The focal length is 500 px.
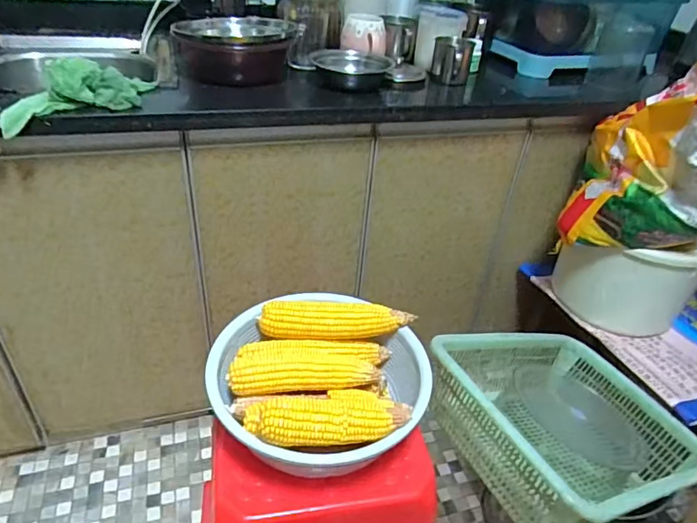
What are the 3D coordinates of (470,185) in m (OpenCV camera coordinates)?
(0.263, -0.163, 1.081)

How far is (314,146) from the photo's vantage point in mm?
922

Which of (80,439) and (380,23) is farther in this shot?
(80,439)

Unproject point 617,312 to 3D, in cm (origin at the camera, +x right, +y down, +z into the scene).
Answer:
(59.9, 11.5, 111.7)

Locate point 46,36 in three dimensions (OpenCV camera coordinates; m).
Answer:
(-0.663, -0.493, 1.099)

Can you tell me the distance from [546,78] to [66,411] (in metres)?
1.31

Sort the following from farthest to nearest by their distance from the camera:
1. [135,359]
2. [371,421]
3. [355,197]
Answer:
[135,359] → [355,197] → [371,421]

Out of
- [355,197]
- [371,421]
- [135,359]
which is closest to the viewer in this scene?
[371,421]

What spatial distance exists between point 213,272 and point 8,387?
0.48m

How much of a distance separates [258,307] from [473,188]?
1.920ft

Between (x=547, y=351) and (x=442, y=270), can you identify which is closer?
(x=547, y=351)

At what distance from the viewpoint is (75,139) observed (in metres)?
0.77

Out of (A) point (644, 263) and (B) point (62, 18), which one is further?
(B) point (62, 18)

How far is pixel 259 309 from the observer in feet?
2.38

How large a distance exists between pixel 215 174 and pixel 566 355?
790 mm

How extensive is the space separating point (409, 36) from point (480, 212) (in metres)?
0.41

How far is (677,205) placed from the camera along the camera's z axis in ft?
2.95

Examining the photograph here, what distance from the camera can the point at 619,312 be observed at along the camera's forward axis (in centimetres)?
111.2

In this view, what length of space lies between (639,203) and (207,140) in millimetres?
783

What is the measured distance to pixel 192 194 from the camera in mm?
896

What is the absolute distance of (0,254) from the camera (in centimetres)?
85.2

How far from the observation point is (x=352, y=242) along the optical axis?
1.07 m

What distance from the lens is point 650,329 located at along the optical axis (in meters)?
1.10
